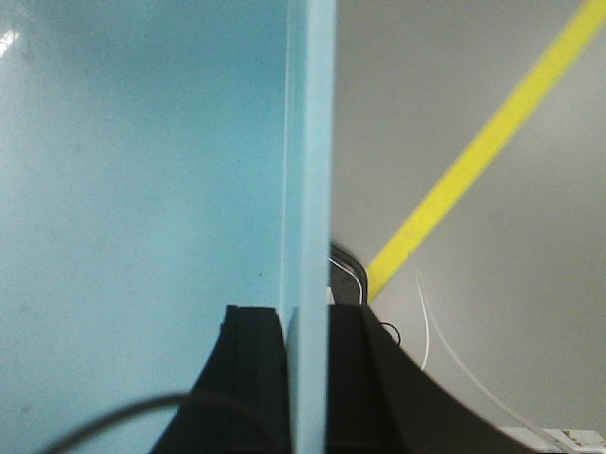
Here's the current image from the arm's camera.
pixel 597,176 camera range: 118 cm
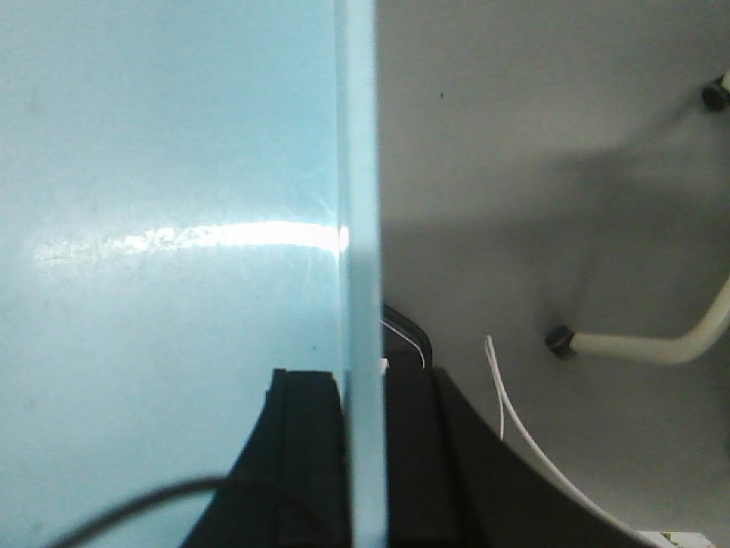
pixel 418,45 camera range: 107 cm
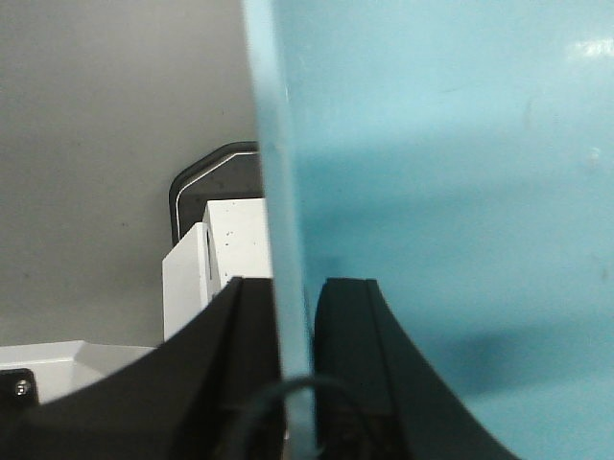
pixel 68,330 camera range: 116 cm
